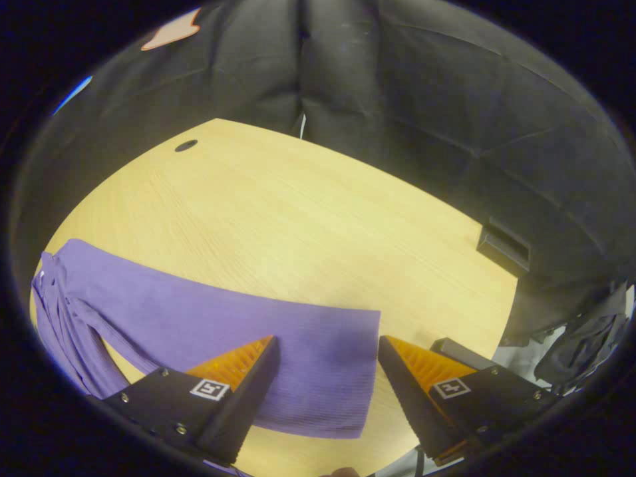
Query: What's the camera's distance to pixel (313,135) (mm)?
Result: It's roughly 581 mm from the lens.
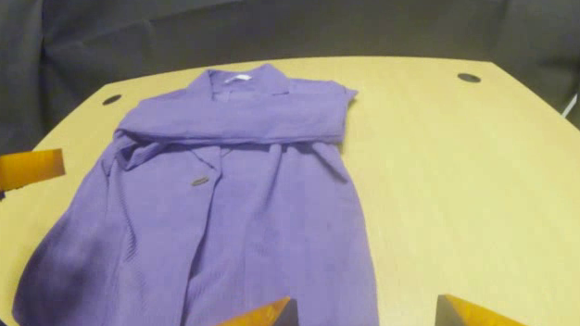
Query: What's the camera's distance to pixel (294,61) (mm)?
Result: It's roughly 675 mm from the lens.
